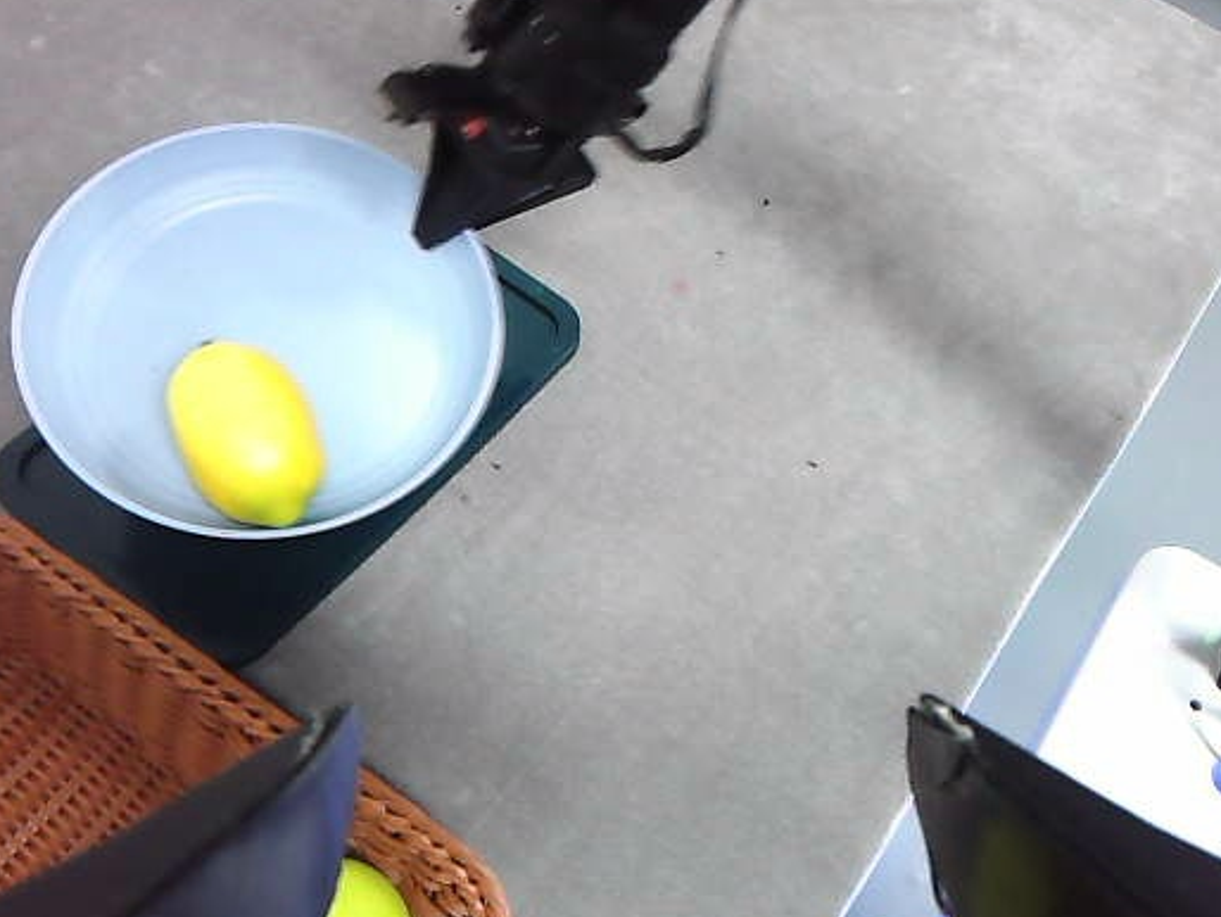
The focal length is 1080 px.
Is a left pan the correct fix for the basket at (x=36, y=716) being off-centre?
Options: no | yes
yes
Should the camera pan left to bring the lemon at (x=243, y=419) to the centre of the shot?
Options: yes | no
yes
Suppose the planner flips the frame vertically. Which side, right or left, holds the basket at (x=36, y=716)?
Options: left | right
left
